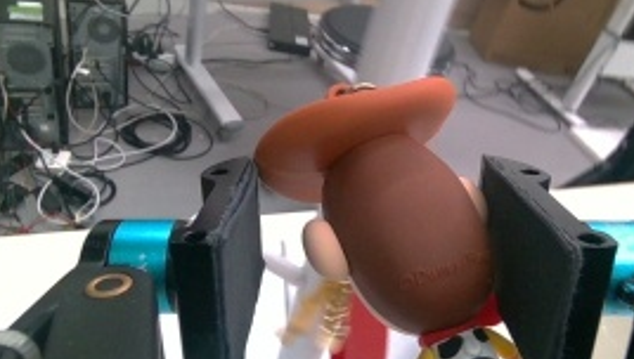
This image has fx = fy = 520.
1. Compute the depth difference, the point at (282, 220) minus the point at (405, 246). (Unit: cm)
The point at (282, 220) is farther by 34.4 centimetres.
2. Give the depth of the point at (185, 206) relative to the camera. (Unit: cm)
Looks like 134.5 centimetres.
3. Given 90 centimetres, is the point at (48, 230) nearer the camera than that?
No
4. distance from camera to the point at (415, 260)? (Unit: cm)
It's about 9.0 centimetres away.
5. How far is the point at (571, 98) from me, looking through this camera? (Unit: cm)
That's 221.9 centimetres.
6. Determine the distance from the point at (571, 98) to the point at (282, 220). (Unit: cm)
Looks like 215.0 centimetres.
